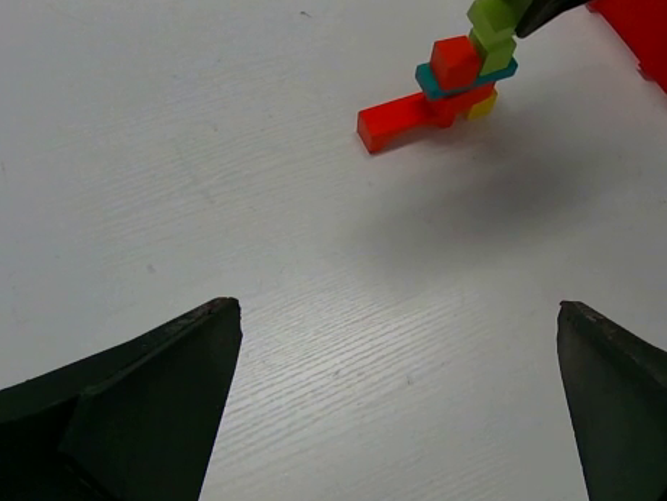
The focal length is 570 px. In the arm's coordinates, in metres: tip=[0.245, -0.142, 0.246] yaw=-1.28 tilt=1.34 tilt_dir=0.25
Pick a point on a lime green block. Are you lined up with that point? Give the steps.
Lime green block: pixel (495, 15)
Spot straight below the gripper: (338, 437)
Offset right in the picture: about 0.074 m
Offset up in the picture: about 0.238 m
Picture right, in the arm's axes = (cos(yaw), sin(yaw)) = (cos(-1.28), sin(-1.28)) = (0.287, -0.958)
Picture up, in the arm's axes = (-sin(yaw), cos(yaw)) = (0.958, 0.287)
Move = offset right * picture right + offset up * picture up = 0.074 * (0.287, -0.958) + 0.238 * (0.958, 0.287) = (0.249, -0.003) m
Goal = tip + move = (0.245, -0.142) + (0.249, -0.003) = (0.494, -0.145) m
Length of the move = sqrt(0.249^2 + (-0.003)^2) = 0.249 m
Lined up (within 0.02 m)? 0.249 >= 0.02, so no
